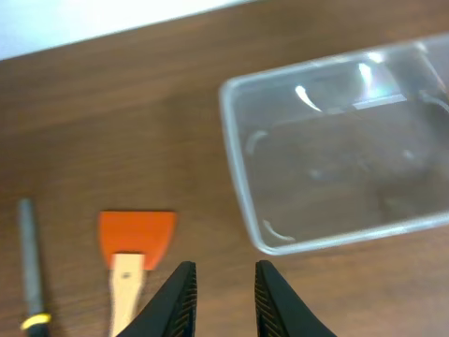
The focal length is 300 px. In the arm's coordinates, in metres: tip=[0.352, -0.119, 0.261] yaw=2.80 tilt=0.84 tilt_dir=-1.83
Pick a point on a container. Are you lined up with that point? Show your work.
Container: pixel (375, 132)
Where the gripper would land if lowered straight down: (248, 287)
Offset right in the picture ~ 0.170 m
Offset up in the picture ~ 0.189 m
Picture right, in the arm's axes = (cos(yaw), sin(yaw)) = (cos(2.80), sin(2.80)) = (-0.942, 0.335)
Picture up, in the arm's axes = (-sin(yaw), cos(yaw)) = (-0.335, -0.942)
Move = offset right * picture right + offset up * picture up = 0.170 * (-0.942, 0.335) + 0.189 * (-0.335, -0.942) = (-0.223, -0.121) m
Goal = tip + move = (0.352, -0.119) + (-0.223, -0.121) = (0.129, -0.240) m
Length of the move = sqrt((-0.223)**2 + (-0.121)**2) = 0.254 m
Lined up (within 0.02 m)? 0.254 >= 0.02, so no
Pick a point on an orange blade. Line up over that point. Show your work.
Orange blade: pixel (135, 232)
Where the gripper would land if lowered straight down: (248, 287)
Offset right in the picture ~ -0.138 m
Offset up in the picture ~ 0.061 m
Picture right, in the arm's axes = (cos(yaw), sin(yaw)) = (cos(2.80), sin(2.80)) = (-0.942, 0.335)
Picture up, in the arm's axes = (-sin(yaw), cos(yaw)) = (-0.335, -0.942)
Move = offset right * picture right + offset up * picture up = -0.138 * (-0.942, 0.335) + 0.061 * (-0.335, -0.942) = (0.110, -0.104) m
Goal = tip + move = (0.352, -0.119) + (0.110, -0.104) = (0.462, -0.223) m
Length of the move = sqrt(0.110**2 + (-0.104)**2) = 0.151 m
Lined up to begin with (within 0.02 m)? 0.151 >= 0.02, so no
